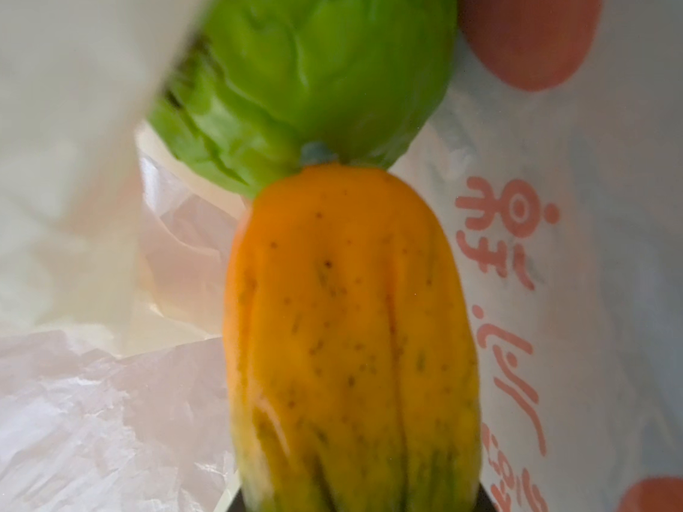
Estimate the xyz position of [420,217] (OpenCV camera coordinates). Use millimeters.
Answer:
(14, -6, 68)

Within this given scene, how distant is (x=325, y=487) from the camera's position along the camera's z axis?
0.060 meters

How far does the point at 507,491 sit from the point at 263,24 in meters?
0.181

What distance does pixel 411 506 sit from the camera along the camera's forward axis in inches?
2.53

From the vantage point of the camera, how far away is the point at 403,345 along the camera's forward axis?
0.205 ft

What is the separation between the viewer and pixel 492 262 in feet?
0.378

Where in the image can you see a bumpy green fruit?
[322, 52]

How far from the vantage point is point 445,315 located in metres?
0.065

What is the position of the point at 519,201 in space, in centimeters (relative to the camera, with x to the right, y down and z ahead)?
(4.4, -1.3, 9.7)

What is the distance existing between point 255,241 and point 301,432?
1.12 inches

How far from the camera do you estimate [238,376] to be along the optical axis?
6.4 centimetres

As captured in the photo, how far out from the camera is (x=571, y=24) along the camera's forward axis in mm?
68

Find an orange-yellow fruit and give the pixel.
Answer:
(346, 313)

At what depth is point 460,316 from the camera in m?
0.067
